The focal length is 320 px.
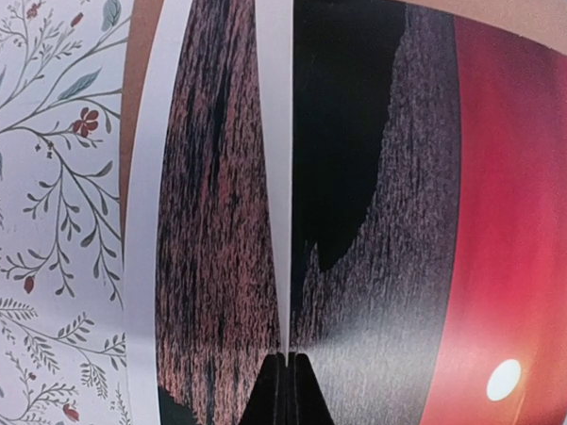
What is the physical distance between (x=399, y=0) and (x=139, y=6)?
13.7 centimetres

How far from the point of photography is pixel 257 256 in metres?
0.133

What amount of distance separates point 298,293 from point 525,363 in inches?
5.59

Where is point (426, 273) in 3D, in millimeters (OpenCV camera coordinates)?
(64, 28, 133)

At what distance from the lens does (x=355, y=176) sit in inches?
5.25

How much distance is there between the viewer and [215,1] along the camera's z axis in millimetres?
133

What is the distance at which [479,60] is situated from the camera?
133mm

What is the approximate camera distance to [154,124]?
133mm

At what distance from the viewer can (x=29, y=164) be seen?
0.135 meters

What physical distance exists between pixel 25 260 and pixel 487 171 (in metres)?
0.244

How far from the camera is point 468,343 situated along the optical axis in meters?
0.134

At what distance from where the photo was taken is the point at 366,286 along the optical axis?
13.3 centimetres

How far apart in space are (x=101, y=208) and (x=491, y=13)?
0.234 metres

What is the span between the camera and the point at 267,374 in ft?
0.261

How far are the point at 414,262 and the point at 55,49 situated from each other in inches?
8.69

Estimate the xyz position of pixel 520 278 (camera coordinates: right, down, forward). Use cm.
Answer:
(12.3, 3.5, 13.4)

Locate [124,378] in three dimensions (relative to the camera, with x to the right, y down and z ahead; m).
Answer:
(-0.081, 0.085, 0.135)

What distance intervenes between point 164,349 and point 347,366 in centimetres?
8.4
